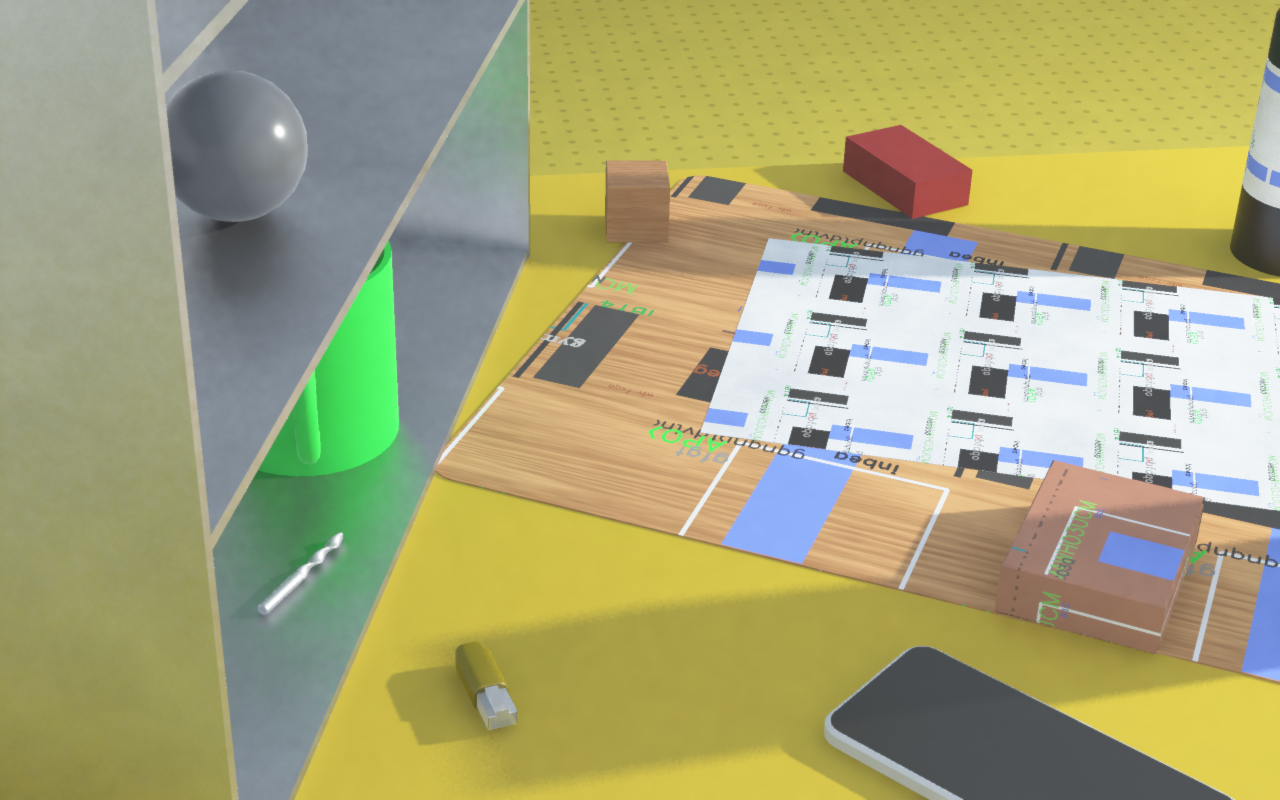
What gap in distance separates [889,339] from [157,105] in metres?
0.571

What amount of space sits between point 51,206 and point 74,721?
0.188 meters

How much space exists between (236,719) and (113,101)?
12.20 inches

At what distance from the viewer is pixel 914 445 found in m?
0.959

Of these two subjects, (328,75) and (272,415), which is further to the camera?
(328,75)

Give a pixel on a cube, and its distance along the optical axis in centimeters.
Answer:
[637,201], 111.8 centimeters

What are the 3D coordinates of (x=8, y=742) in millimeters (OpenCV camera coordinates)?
(-208, 113, 668)

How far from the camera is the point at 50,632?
2.099 ft

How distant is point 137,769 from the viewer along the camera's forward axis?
665mm

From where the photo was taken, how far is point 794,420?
97.6 centimetres

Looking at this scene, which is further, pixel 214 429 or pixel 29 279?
pixel 214 429

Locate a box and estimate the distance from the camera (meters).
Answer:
(1101, 556), 0.844 meters

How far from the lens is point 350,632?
32.31 inches

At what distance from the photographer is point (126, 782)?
0.669 m

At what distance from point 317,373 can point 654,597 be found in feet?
0.588

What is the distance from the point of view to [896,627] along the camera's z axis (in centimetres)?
84.2

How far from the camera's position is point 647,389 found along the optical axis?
0.997 metres

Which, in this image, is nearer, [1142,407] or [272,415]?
[272,415]

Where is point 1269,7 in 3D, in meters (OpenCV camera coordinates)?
(1.134, -0.707, 3.648)
